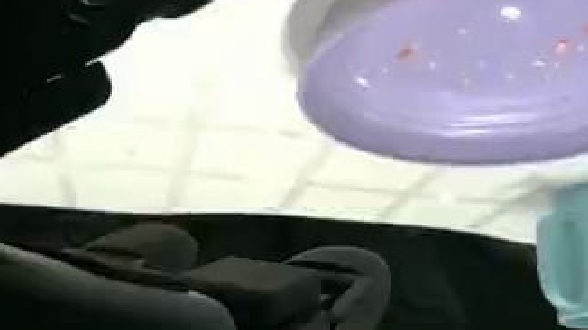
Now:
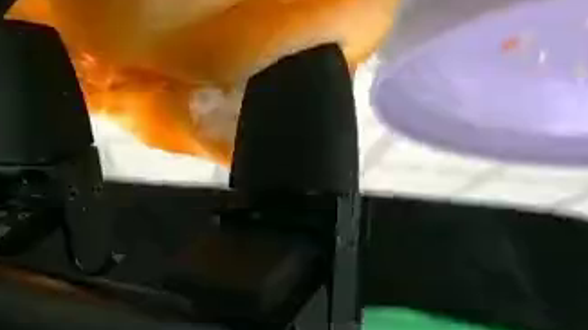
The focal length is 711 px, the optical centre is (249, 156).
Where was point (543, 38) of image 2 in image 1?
[429, 46]
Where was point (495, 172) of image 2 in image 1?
[414, 190]
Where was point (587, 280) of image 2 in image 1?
[515, 315]
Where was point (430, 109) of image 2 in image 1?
[346, 111]
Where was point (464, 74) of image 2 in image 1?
[371, 80]
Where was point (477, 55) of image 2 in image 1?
[379, 61]
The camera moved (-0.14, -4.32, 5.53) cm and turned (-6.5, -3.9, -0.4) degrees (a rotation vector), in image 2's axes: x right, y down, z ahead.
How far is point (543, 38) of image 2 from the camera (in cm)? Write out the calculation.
Same point in image 1: (429, 46)
Lens distortion: small
Without the rotation = (429, 46) rotated by (6.5, 3.9, 0.4) degrees = (488, -40)
Parallax in y = -40 − 38 = -78 px
Pixels from centre = -40 − 156 = -196 px
Depth = (focal length × move down − pixels from centre × move ahead) / parallax = (711 × (-4.32) − (-196) × 5.53) / (-78) = (-3071.52 − (-1083.88)) / (-78) = -1987.64 / (-78) = 25.5 cm
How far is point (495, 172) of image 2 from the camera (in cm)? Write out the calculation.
Same point in image 1: (414, 190)
Lens distortion: small
Without the rotation = (414, 190) rotated by (6.5, 3.9, 0.4) degrees = (466, 110)
Parallax in y = 110 − 172 = -62 px
Pixels from centre = 110 − 156 = -46 px
Depth = (focal length × move down − pixels from centre × move ahead) / parallax = (711 × (-4.32) − (-46) × 5.53) / (-62) = (-3071.52 − (-254.38)) / (-62) = -2817.14 / (-62) = 45.4 cm
